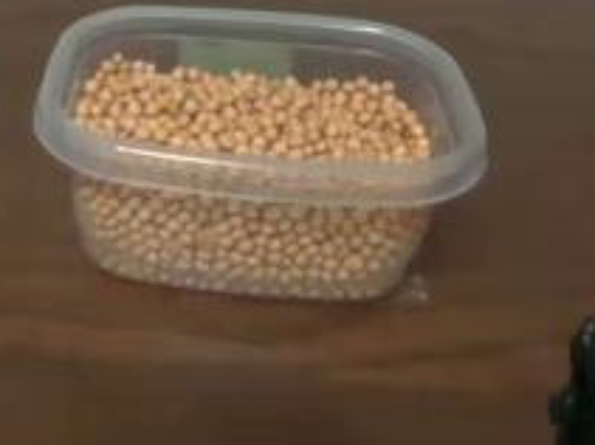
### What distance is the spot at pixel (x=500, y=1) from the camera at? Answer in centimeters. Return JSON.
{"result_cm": 61.1}

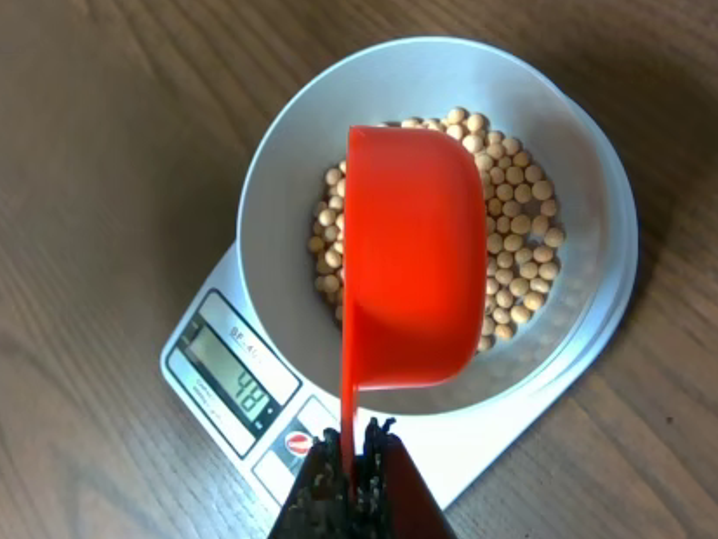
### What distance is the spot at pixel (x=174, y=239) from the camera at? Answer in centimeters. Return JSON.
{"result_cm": 31.4}

